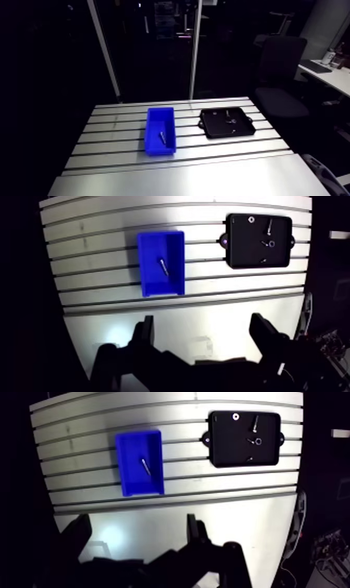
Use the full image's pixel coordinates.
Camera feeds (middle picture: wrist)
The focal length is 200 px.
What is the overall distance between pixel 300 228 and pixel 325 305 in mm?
1873

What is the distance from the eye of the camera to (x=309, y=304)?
57.7cm

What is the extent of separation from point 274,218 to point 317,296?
5.827 ft

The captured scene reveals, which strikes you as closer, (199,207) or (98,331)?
(199,207)

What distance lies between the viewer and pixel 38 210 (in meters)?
0.439

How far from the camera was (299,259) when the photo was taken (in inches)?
20.76

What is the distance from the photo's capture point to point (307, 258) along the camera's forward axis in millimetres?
529

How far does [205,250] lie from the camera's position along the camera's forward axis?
1.676 ft

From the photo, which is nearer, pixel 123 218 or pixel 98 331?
pixel 123 218

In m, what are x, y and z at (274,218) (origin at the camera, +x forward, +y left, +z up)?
(0.470, -0.298, 0.217)

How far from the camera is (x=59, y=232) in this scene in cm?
46.6

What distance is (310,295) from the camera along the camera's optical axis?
0.574m

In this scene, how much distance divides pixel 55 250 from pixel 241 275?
0.533m

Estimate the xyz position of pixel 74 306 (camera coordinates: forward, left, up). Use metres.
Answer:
(0.563, 0.284, -0.033)

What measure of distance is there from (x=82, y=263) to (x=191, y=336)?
39.0 cm

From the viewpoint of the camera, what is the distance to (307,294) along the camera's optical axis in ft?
1.884

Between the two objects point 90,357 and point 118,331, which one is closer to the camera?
point 118,331
